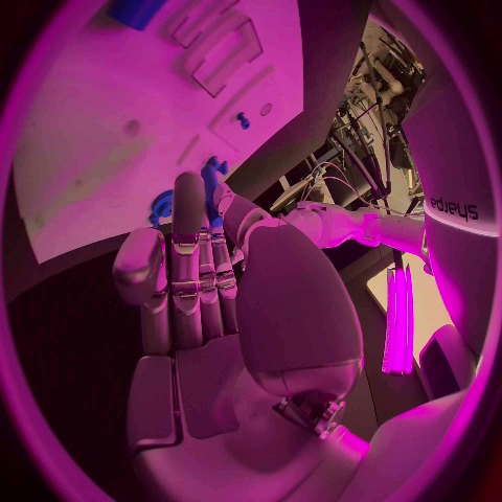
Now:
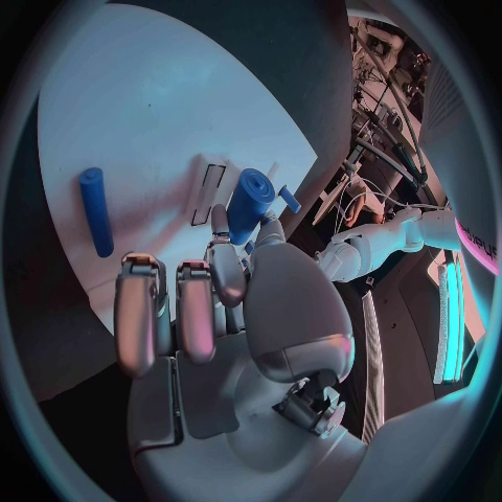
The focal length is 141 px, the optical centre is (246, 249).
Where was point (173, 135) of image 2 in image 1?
out of view
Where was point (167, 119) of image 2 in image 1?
out of view
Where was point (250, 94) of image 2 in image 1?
out of view
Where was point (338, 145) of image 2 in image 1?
[320, 121]
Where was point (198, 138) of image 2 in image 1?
out of view
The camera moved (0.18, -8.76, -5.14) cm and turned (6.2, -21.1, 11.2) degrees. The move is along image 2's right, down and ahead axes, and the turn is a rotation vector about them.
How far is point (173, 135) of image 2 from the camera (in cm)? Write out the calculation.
Same point in image 1: out of view, so can't triangulate
Depth ≈ 7.3 cm
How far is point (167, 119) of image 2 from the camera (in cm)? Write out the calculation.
Same point in image 1: out of view, so can't triangulate
Depth ≈ 6.3 cm
